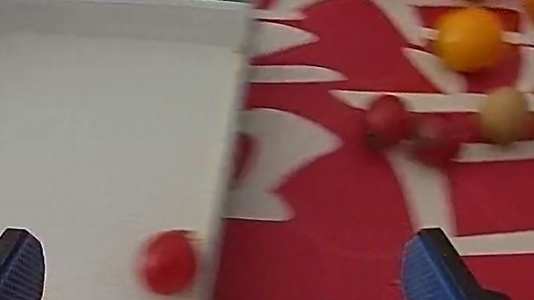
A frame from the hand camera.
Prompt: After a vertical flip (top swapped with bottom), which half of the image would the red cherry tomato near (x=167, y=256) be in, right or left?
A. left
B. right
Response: A.

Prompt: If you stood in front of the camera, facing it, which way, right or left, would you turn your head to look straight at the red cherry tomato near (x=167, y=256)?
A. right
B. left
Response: A.

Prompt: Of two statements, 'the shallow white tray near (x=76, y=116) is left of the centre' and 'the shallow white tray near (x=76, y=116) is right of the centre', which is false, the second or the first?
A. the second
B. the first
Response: A.

